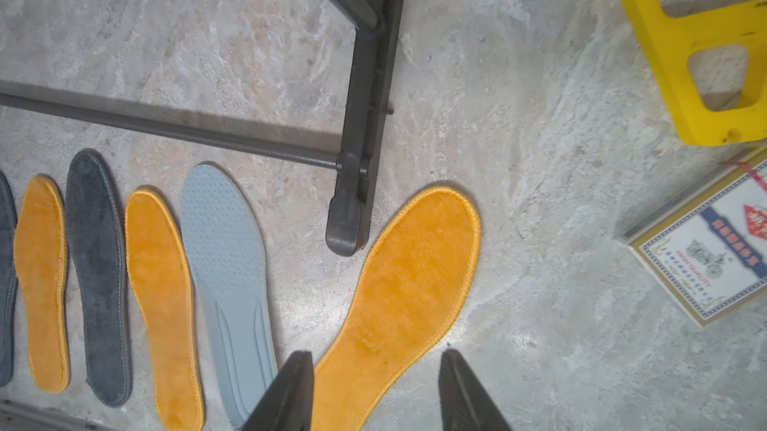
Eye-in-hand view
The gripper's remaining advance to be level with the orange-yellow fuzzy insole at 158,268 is 19.2 centimetres.
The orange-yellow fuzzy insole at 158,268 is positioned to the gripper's left.
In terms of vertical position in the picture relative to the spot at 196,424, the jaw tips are further up.
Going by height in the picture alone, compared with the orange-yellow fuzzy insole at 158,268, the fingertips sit lower.
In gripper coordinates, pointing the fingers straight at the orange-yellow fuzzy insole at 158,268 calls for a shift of 21.8 centimetres left and 13.5 centimetres down.
